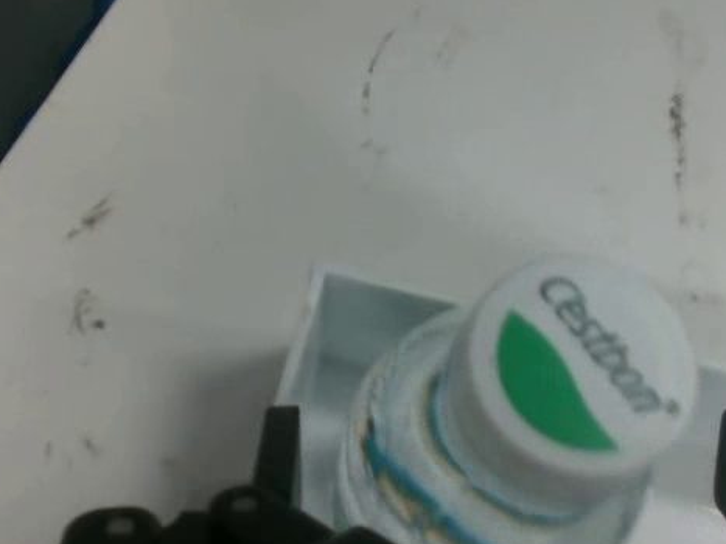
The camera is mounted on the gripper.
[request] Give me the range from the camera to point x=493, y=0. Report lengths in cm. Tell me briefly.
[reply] The depth is 41.1cm.
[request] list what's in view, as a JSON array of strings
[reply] ["bottle with white cap", "white open box", "scuffed white surface", "black gripper parts"]
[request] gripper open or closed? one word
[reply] Open
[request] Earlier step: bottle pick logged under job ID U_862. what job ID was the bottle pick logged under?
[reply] The bottle pick was logged under job ID U_862.
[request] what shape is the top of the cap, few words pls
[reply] round, flat disc
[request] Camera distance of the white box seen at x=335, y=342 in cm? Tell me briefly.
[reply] Its depth is about 31.7cm.
